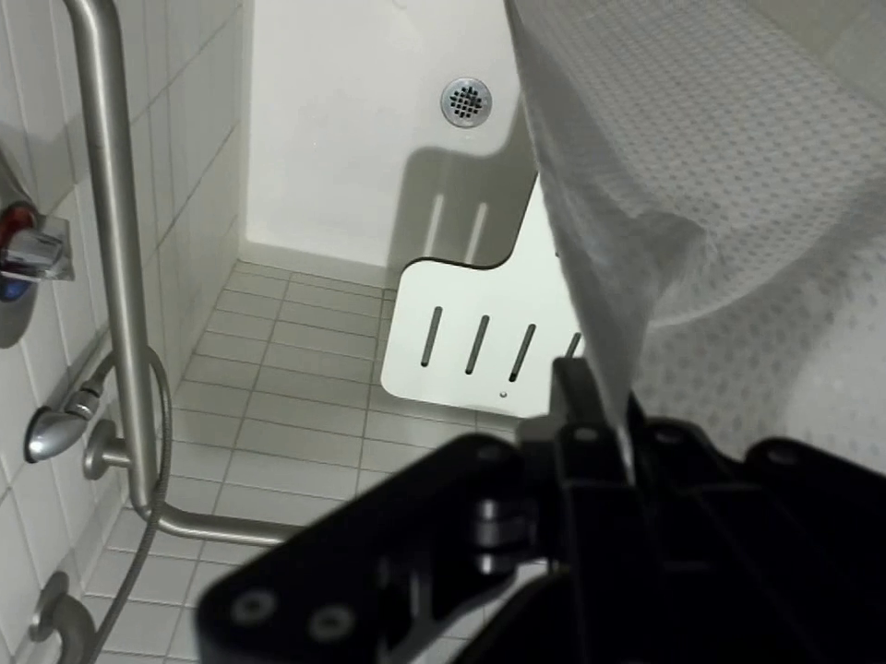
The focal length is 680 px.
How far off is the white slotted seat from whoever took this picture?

Somewhere near 4.3 feet.

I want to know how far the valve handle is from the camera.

Around 1.9 feet.

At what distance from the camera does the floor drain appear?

Looks like 5.0 feet.

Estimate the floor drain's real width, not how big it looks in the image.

That'd be about 0.4 feet.

